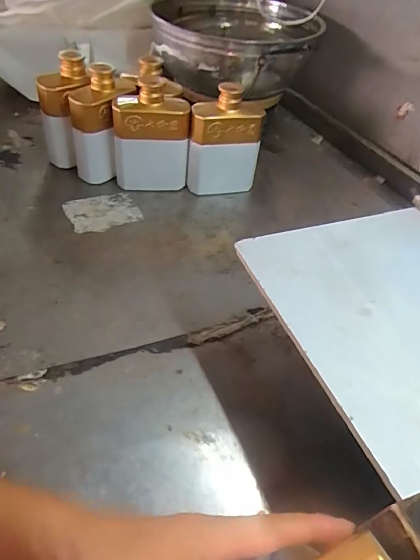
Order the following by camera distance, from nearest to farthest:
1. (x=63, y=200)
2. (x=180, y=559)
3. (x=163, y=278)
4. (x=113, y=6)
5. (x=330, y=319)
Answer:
(x=180, y=559) → (x=330, y=319) → (x=163, y=278) → (x=63, y=200) → (x=113, y=6)

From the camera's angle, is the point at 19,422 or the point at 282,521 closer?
the point at 282,521

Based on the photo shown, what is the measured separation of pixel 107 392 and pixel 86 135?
40.8 centimetres

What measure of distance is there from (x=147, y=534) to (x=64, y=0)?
2.619 ft

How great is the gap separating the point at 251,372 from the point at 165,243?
23.1cm

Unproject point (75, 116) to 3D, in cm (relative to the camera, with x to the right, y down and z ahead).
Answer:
(-20.8, -25.2, 60.9)

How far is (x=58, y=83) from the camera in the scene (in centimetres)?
59.7

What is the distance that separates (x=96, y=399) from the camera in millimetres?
390

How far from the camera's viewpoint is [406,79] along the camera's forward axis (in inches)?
25.38

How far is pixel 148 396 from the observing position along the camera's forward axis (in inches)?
15.66

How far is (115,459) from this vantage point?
0.349 m

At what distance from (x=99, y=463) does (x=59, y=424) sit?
5.5 centimetres

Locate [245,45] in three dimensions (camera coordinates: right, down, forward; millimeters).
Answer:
(60, -398, 667)

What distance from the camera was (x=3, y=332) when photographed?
43.2 cm

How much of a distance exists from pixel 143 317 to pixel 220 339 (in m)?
0.095

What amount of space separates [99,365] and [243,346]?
15.9cm

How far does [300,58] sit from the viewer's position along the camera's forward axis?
615 millimetres

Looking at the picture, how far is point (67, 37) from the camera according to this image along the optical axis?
85.3 cm

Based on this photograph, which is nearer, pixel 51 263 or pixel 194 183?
pixel 51 263

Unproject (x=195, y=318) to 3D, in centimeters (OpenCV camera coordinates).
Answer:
(-1.7, 4.6, 47.7)

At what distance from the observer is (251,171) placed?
637 mm

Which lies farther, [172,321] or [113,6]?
[113,6]

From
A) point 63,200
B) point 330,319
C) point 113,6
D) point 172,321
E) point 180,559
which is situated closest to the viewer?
point 180,559
